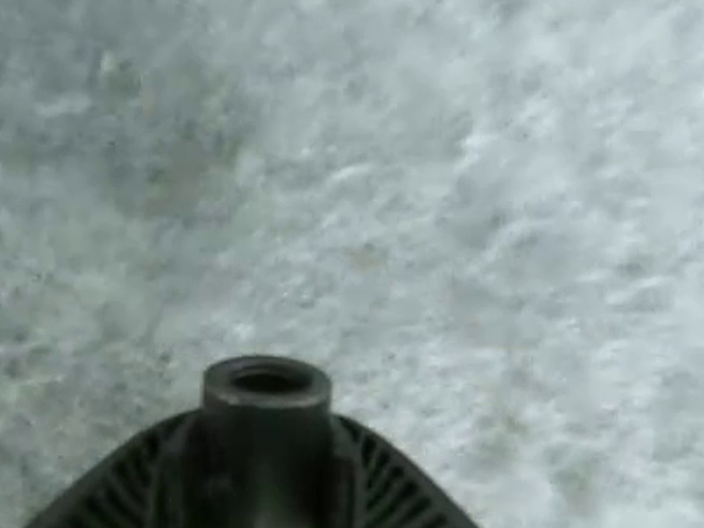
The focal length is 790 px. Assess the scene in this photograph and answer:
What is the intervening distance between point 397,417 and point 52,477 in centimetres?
8.2

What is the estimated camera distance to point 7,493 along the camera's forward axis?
182mm

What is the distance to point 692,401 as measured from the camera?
0.603 feet

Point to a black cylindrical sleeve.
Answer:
(265, 482)

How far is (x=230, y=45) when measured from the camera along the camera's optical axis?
179 millimetres

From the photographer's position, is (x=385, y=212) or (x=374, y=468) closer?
(x=374, y=468)

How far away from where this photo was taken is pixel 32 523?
9.3 centimetres

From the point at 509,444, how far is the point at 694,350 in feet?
0.151

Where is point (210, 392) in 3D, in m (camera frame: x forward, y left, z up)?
(0.112, 0.020, -0.018)

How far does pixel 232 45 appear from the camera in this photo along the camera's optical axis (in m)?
0.179

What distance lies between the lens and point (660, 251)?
183 millimetres

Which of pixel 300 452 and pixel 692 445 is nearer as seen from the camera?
pixel 300 452

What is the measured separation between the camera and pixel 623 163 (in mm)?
182

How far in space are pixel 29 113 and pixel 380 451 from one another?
0.386 ft

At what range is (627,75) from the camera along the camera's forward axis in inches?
7.13

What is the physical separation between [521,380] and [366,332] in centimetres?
3.7

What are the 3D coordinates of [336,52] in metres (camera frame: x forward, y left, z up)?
(0.180, 0.004, 0.047)
